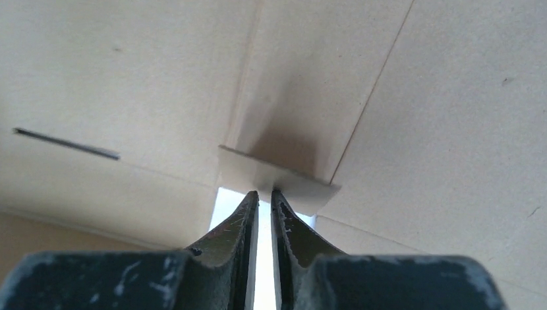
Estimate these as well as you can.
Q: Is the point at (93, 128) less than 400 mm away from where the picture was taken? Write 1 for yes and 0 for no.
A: 1
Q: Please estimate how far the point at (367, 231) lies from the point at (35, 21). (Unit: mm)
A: about 211 mm
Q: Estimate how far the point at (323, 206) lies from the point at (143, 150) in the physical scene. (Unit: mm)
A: about 110 mm
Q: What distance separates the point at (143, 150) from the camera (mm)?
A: about 164 mm
